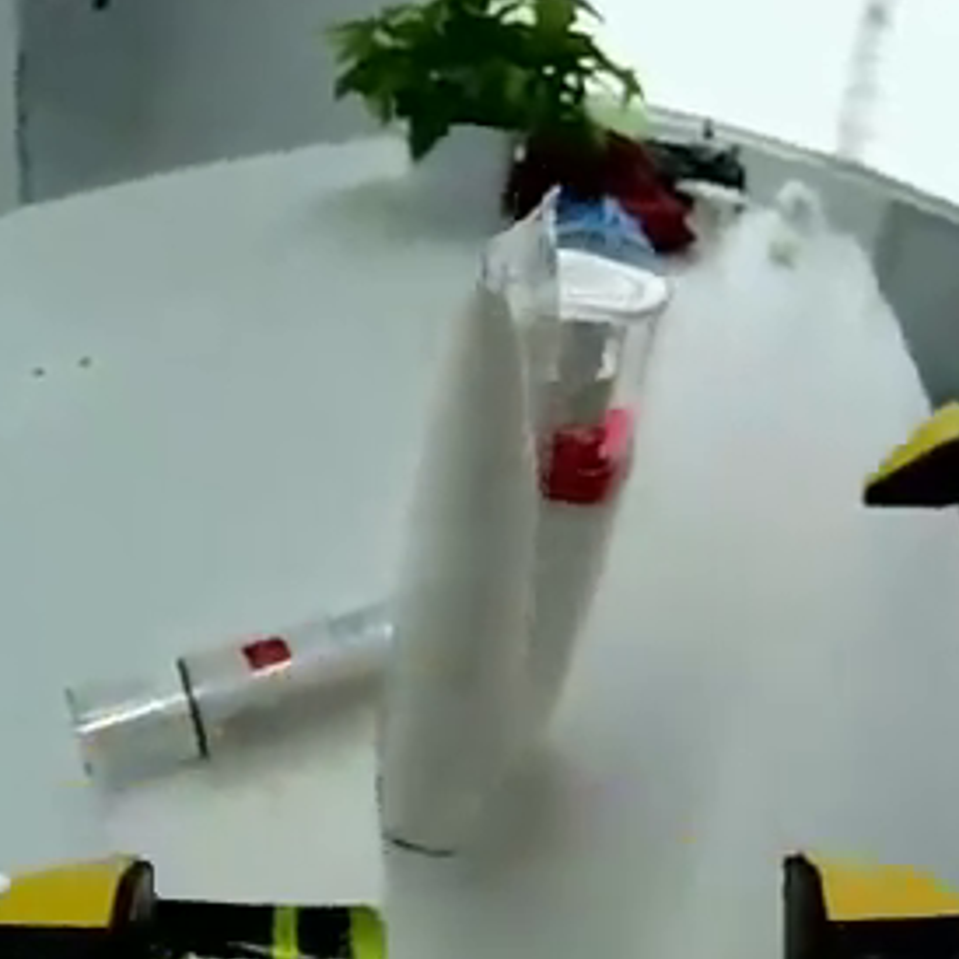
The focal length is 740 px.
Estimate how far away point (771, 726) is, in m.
0.274
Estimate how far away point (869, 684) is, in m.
0.297
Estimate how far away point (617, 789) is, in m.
0.245
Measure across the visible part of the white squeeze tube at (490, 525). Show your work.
Real size ≈ 2.1 cm
Edge pixels: (410, 517), (535, 530)
Apparent size = √((535 − 410)² + (530 − 517)²) = 126 px
